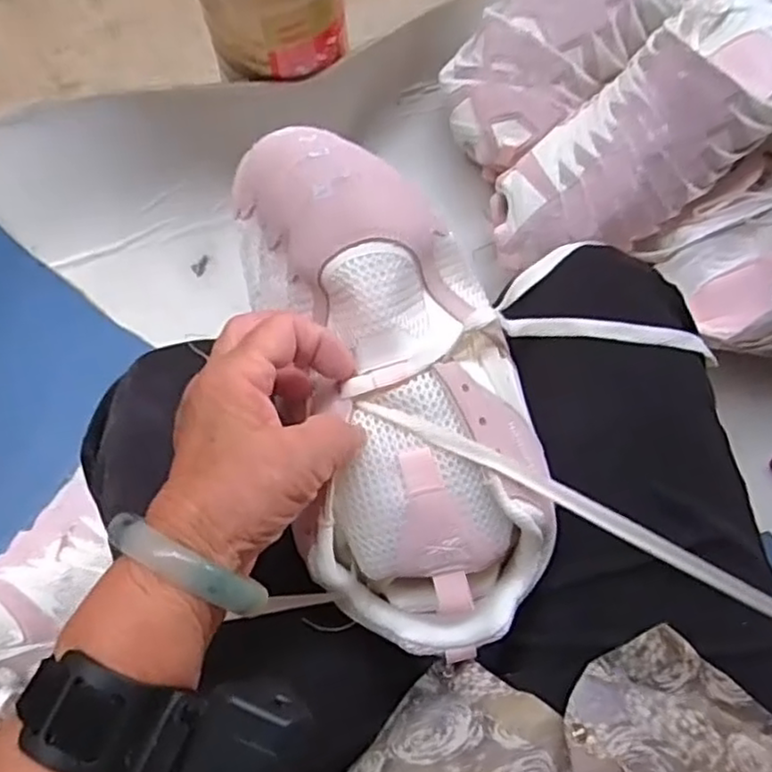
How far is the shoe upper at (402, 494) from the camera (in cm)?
33.5
